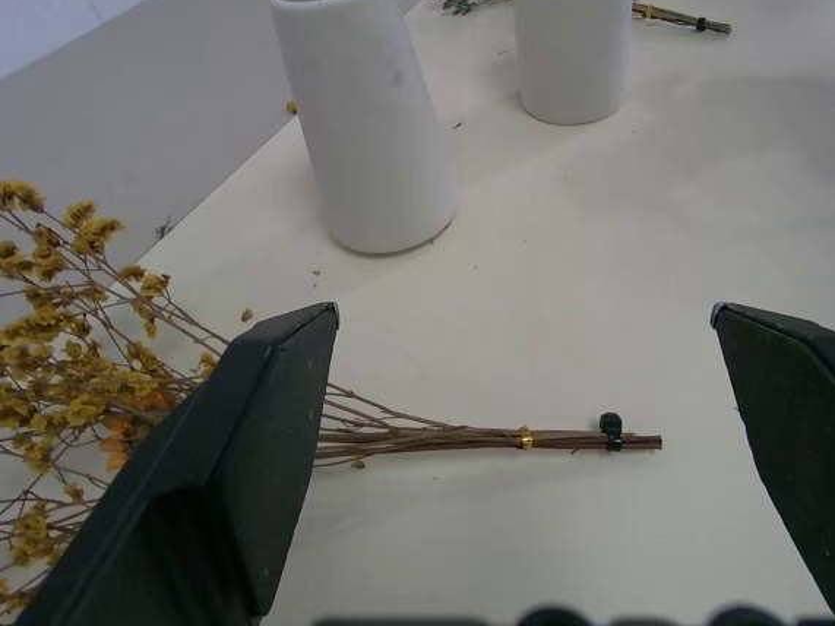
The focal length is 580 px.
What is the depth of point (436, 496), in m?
0.229
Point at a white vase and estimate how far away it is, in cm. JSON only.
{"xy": [382, 166], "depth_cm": 29.1}
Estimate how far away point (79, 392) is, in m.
0.211
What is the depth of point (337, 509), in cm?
23.0
